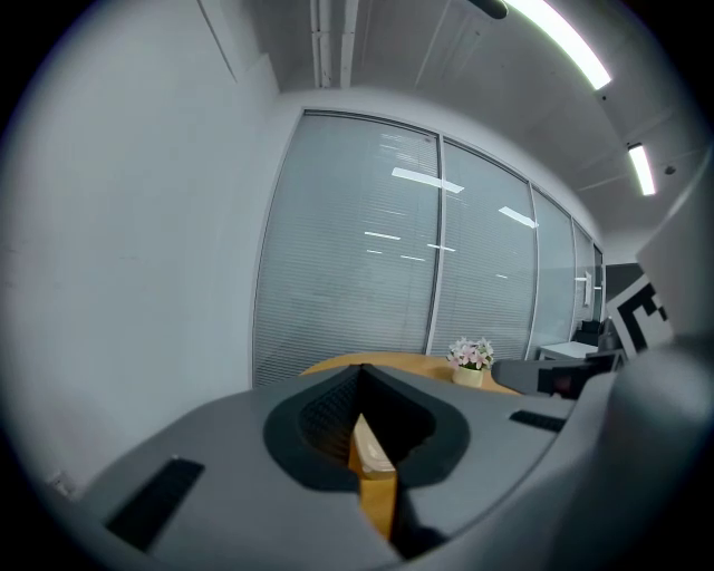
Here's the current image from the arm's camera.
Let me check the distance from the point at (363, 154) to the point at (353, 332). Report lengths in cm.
113.8 cm
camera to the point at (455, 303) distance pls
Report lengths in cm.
101.7 cm
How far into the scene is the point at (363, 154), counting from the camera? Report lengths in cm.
93.6 cm
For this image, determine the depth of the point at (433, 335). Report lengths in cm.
98.3 cm
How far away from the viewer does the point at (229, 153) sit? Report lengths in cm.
64.9 cm
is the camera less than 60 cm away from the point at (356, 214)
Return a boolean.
False
